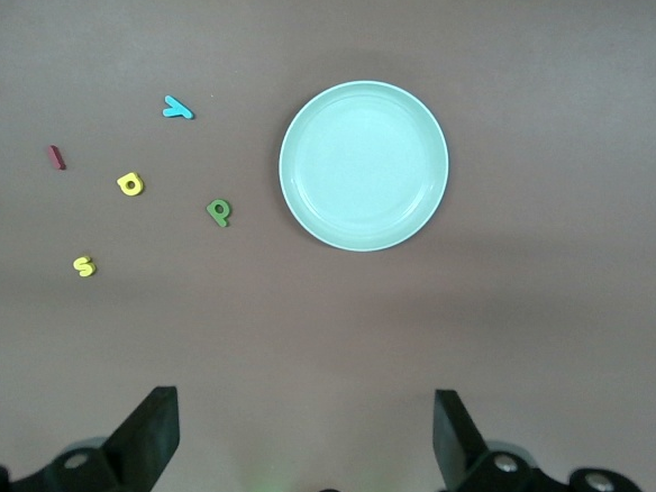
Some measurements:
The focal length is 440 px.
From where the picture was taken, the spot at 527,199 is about 21.3 inches away.
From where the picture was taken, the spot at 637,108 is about 20.2 inches away.
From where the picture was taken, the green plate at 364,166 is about 20.7 inches away.
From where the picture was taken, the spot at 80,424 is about 24.6 inches away.
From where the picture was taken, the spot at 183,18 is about 19.1 inches away.
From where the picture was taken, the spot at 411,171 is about 20.7 inches away.
